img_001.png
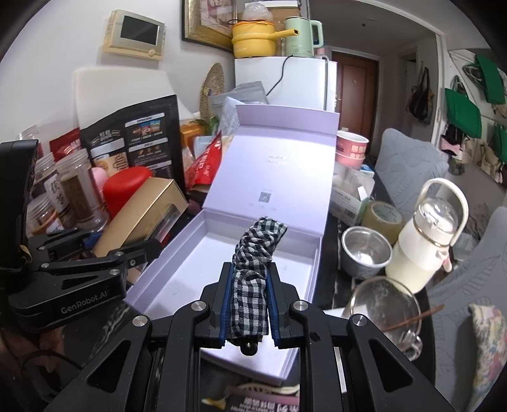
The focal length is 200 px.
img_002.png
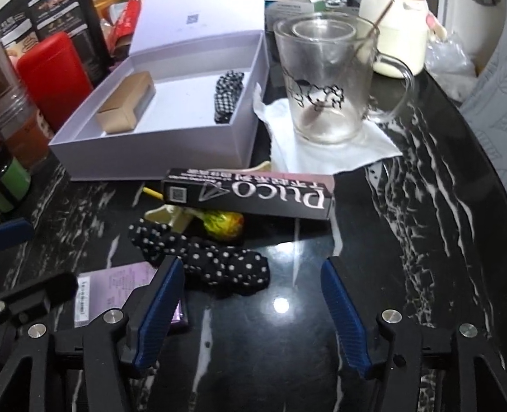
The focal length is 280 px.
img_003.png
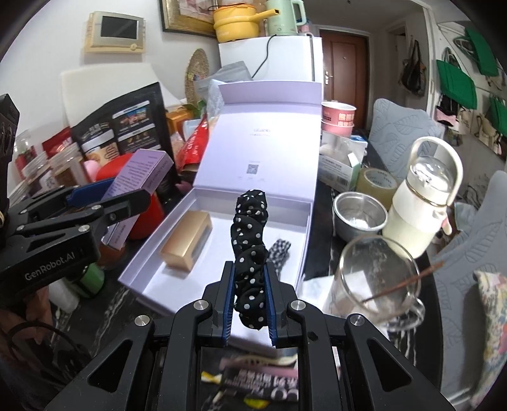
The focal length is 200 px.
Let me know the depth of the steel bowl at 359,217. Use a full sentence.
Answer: The camera sees the steel bowl at 359,217 at a depth of 315 millimetres.
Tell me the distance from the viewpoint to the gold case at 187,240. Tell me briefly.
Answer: The depth of the gold case at 187,240 is 278 millimetres.
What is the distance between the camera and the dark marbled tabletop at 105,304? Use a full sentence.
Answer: The dark marbled tabletop at 105,304 appears at a camera distance of 237 millimetres.
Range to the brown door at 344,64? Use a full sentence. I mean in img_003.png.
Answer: Relative to the camera, the brown door at 344,64 sits at a depth of 2366 millimetres.
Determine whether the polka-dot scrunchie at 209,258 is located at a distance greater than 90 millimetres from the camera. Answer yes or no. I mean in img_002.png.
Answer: yes
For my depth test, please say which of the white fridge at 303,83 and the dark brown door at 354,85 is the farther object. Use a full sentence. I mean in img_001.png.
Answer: Of the white fridge at 303,83 and the dark brown door at 354,85, the more distant from the viewpoint is the dark brown door.
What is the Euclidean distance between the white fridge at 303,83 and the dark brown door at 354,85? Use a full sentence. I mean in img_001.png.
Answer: The Euclidean distance from the white fridge at 303,83 to the dark brown door at 354,85 measures 3012 millimetres.
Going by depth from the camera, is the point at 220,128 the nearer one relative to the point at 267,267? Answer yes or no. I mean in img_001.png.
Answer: no
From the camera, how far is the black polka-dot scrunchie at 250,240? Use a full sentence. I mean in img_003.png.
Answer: Along the camera's viewing axis, the black polka-dot scrunchie at 250,240 is 127 millimetres out.
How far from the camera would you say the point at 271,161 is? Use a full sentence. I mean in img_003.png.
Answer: The z-distance from the camera to the point at 271,161 is 328 millimetres.
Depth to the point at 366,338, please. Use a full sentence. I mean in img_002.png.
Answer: Relative to the camera, the point at 366,338 sits at a depth of 71 millimetres.
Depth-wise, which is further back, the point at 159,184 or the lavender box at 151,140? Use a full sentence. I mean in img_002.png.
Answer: Of the point at 159,184 and the lavender box at 151,140, the one with the larger depth is the point at 159,184.
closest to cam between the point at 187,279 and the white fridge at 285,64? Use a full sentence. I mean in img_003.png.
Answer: Checking the point at 187,279 against the white fridge at 285,64, the one with less depth is the point at 187,279.
